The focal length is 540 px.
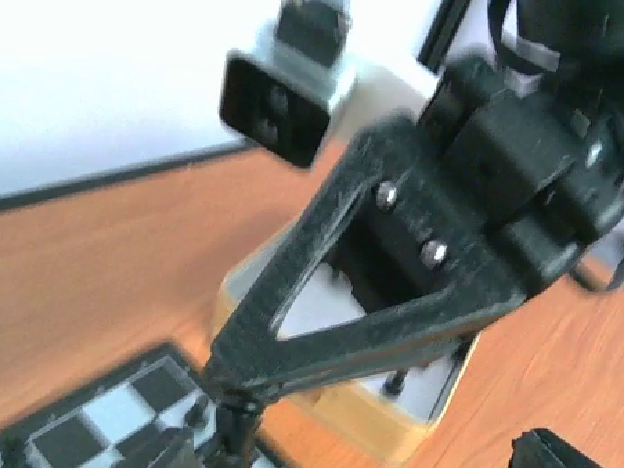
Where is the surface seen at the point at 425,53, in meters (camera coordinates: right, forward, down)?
(0.173, 0.826, -0.273)

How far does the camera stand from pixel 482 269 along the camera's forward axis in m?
0.140

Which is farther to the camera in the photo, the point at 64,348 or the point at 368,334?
the point at 64,348

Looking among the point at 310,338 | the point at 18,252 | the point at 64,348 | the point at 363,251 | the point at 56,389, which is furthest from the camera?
the point at 18,252

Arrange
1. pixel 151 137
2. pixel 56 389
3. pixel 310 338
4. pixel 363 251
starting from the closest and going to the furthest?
pixel 310 338 < pixel 363 251 < pixel 56 389 < pixel 151 137

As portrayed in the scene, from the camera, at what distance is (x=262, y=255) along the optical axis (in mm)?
441

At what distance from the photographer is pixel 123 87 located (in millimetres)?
516

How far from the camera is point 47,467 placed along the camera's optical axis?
0.986 ft

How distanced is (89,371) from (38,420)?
5.3cm

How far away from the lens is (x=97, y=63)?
0.483 meters

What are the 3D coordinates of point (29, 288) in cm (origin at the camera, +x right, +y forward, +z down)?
(-20.6, 40.8, 4.1)

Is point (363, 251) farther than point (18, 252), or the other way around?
point (18, 252)

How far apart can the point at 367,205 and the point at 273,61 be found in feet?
0.208

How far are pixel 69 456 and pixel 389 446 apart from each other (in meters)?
0.199

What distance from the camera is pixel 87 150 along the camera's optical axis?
53.0 cm

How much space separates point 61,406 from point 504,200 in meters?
0.298

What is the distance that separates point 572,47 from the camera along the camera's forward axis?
17.6 cm

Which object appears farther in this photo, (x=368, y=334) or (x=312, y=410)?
(x=312, y=410)

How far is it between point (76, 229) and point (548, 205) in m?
0.416

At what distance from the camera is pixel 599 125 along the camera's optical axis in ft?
0.572

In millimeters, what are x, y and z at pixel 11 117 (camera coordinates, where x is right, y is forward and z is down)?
(-242, 460, -94)

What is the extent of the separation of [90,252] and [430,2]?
58.4 centimetres

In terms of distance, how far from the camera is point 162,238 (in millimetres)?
485
